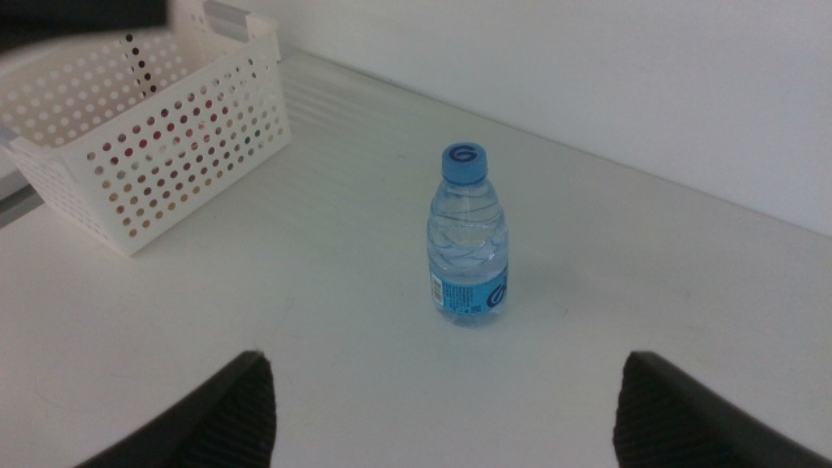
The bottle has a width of 0.062 m.
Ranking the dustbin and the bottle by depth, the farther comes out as the dustbin.
